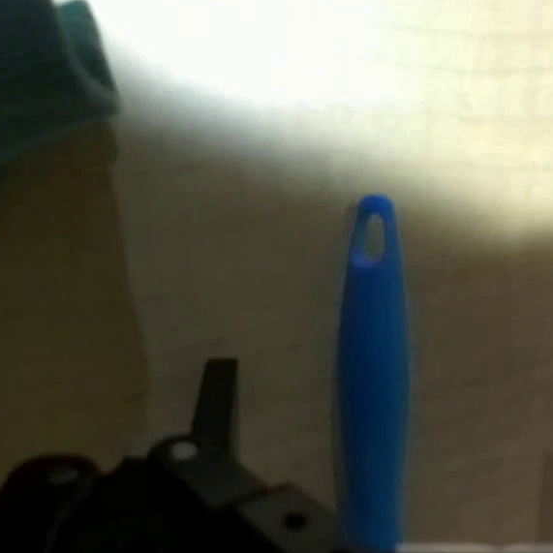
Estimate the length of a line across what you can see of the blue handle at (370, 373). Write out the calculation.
Actual span: about 1.6 cm
Endpoints: (337, 373), (409, 373)
Apparent span = 409 - 337 = 72 px
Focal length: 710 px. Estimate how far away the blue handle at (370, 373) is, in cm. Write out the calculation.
Distance = focal length * actual span / apparent span = 710 * 1.6 / 72 = 15.8 cm
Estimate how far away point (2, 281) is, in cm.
15.2
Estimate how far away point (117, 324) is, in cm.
15.7
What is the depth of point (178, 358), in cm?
16.1
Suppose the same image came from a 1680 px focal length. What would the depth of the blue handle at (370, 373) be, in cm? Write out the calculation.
Distance = focal length * actual span / apparent span = 1680 * 1.6 / 72 = 37.3 cm
